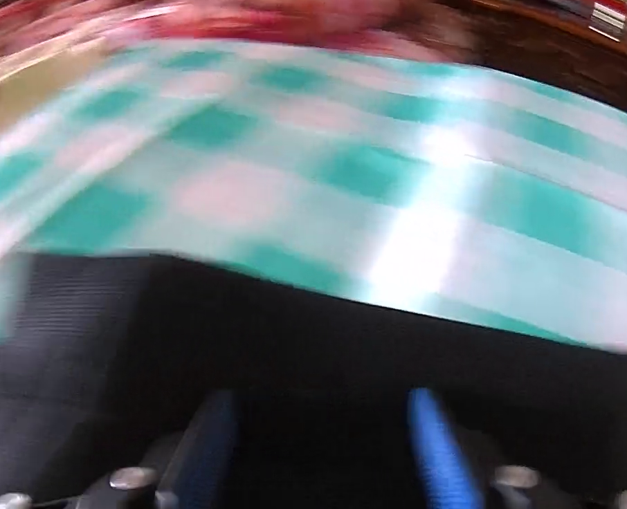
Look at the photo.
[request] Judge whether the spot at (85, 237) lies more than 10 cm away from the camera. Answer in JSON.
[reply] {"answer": true}
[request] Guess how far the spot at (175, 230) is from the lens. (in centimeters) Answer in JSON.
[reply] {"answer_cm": 20}
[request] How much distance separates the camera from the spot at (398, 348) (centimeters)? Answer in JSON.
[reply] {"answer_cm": 13}
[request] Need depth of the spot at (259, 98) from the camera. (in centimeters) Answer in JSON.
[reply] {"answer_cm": 31}
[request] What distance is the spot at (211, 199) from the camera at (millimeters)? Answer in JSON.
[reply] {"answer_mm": 216}
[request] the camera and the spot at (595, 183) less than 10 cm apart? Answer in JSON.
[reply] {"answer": false}
